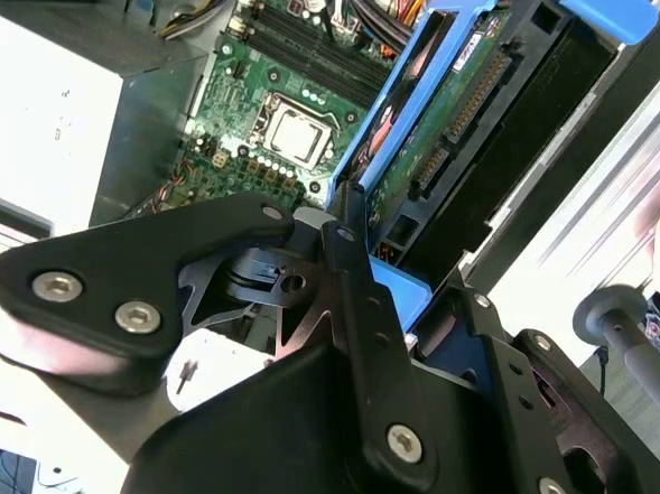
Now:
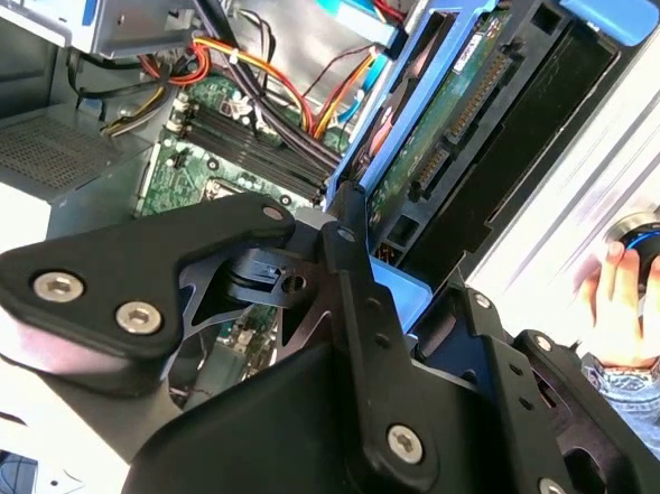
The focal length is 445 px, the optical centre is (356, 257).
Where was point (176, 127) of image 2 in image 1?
[239, 26]
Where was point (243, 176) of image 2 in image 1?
[307, 88]
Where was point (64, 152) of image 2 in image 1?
[123, 41]
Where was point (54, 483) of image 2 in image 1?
[57, 470]
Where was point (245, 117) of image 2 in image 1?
[317, 15]
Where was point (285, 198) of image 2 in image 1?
[350, 115]
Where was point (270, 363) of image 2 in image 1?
hidden
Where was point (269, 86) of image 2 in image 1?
out of view
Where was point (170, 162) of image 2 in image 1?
[229, 72]
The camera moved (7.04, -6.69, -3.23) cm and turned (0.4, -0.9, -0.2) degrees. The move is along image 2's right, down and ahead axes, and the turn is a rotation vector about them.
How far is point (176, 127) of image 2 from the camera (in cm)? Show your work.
In image 1: (239, 26)
Lens distortion: small
With the camera's turn undone = (239, 26) rotated by (-0.4, 0.9, 0.2) degrees = (248, 30)
Shift in y = 30 − 127 = -97 px
Pixels from centre = 30 − 257 = -227 px
Depth = (focal length × move down − pixels from centre × move ahead) / shift = (445 × (-6.69) − (-227) × (-3.23)) / (-97) = (-2977.05 − 733.21) / (-97) = -3710.26 / (-97) = 38.3 cm
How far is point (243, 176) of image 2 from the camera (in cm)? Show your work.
In image 1: (307, 88)
Lens distortion: small
With the camera's turn undone = (307, 88) rotated by (-0.4, 0.9, 0.2) degrees = (315, 92)
Shift in y = 92 − 176 = -84 px
Pixels from centre = 92 − 257 = -165 px
Depth = (focal length × move down − pixels from centre × move ahead) / shift = (445 × (-6.69) − (-165) × (-3.23)) / (-84) = (-2977.05 − 532.95) / (-84) = -3510 / (-84) = 41.8 cm
